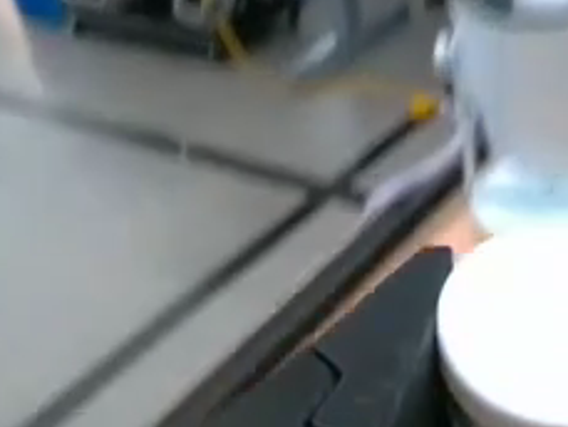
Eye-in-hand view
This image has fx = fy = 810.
how much farther pixel (115,415) is than pixel (350,279) ... 1175 mm
nearest pick (pixel (556,192), pixel (281,204)) ... pixel (556,192)
pixel (457,115) distance to camera ... 494 mm
Euclidean distance pixel (281,204) to pixel (556,192) ... 1677 mm
pixel (70,35) observed depth ... 3537 mm
measured depth of pixel (189,400) ... 414 mm
measured distance pixel (457,115) to pixel (70,35) ... 3259 mm
straight-line distance pixel (115,415) to pixel (350,279) ... 1268 mm
